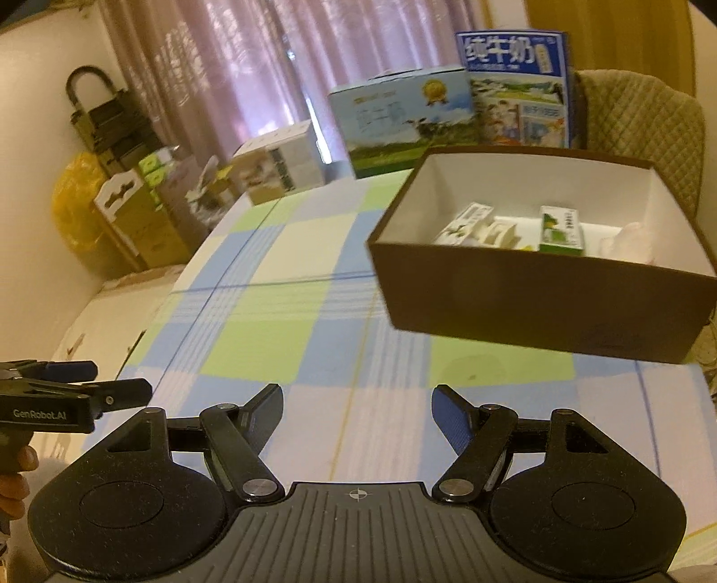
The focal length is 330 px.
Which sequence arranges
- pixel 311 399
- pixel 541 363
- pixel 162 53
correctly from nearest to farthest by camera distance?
pixel 541 363
pixel 311 399
pixel 162 53

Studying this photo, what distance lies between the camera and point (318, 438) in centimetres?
30.5

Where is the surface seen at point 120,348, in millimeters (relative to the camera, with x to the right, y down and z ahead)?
(-869, 137, 1008)

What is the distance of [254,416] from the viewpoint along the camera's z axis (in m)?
0.099

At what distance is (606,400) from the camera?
0.241 m

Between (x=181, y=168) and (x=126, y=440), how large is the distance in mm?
1533

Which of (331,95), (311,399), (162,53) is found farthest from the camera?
(162,53)

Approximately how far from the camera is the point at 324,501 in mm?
54

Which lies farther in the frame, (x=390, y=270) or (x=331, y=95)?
(x=331, y=95)

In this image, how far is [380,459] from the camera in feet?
0.903

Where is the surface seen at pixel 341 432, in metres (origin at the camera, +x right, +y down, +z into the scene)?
(-0.014, 0.115, 0.305)

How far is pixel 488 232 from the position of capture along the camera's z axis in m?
0.406

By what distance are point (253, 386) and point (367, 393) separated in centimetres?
13.9

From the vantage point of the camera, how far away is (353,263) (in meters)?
0.487

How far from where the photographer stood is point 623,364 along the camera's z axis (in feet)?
0.837

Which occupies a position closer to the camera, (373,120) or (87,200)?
(373,120)

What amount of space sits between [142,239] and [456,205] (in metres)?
1.308

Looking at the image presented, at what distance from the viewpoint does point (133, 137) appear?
1.485m

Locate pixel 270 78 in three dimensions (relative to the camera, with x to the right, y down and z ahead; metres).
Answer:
(-0.428, -1.151, 1.331)

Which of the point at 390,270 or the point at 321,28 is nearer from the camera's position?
the point at 390,270

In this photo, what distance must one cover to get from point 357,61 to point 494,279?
4.927ft

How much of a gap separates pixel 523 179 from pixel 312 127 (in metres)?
0.488

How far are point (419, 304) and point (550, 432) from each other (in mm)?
262
